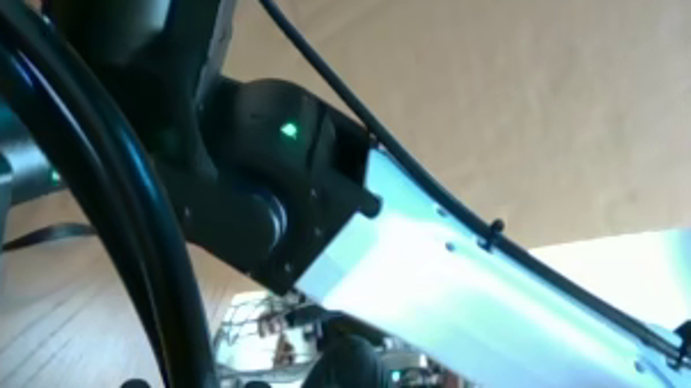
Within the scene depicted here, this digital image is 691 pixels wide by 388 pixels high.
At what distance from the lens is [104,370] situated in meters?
0.654

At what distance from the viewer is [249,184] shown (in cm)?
28.4

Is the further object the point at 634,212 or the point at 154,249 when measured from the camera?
the point at 634,212

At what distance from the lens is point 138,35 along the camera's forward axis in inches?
10.21

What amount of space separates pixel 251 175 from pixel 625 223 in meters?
0.777

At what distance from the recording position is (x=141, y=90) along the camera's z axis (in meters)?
0.271

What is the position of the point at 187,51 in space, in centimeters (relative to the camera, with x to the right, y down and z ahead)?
(-5.8, -5.2, 26.6)

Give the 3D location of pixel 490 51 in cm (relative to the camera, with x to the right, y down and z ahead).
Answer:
(16.2, -16.6, 90.4)

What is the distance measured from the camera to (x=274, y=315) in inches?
146.43

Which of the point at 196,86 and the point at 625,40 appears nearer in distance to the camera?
the point at 196,86

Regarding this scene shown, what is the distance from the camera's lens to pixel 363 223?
29.6cm

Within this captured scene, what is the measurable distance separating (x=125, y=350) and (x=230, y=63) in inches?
15.46

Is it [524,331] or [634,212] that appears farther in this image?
[634,212]

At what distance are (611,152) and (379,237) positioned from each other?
70.6 centimetres

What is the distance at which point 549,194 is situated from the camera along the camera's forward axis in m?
0.963

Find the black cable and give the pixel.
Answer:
(81, 90)

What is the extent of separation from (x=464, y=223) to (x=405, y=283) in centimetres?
3.7

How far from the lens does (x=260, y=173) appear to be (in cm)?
28.5
